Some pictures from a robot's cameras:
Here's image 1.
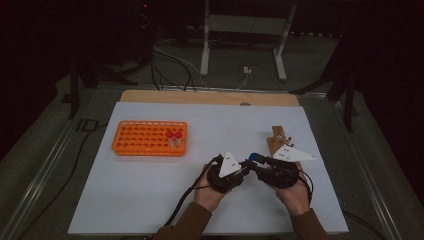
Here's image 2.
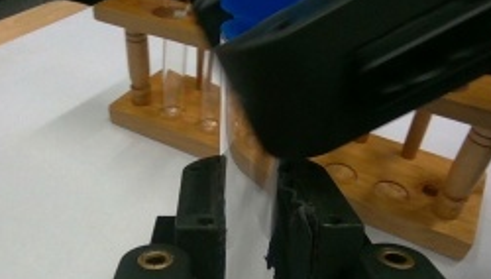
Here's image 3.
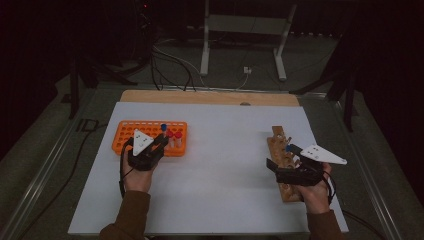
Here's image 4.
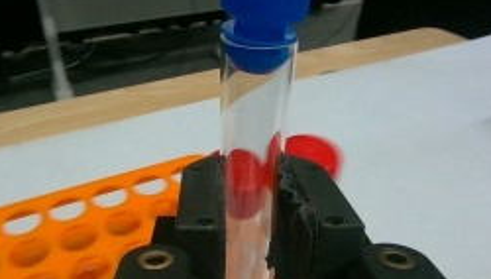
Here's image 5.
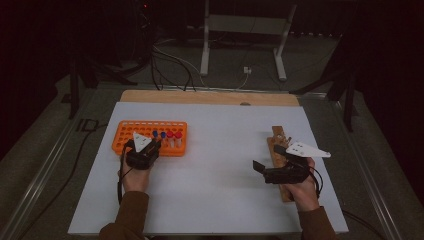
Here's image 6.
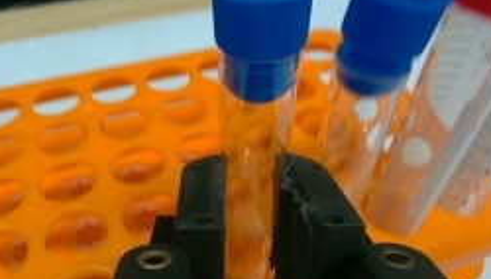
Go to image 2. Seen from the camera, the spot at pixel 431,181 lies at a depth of 259 mm.
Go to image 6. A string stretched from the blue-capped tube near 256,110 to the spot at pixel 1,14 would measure 370 mm.
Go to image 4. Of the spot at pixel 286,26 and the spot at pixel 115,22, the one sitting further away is the spot at pixel 115,22.
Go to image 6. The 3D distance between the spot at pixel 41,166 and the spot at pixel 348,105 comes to 102 mm.
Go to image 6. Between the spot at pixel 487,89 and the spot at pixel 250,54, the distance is 53 mm.
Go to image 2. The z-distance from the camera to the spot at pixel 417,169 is 266 mm.
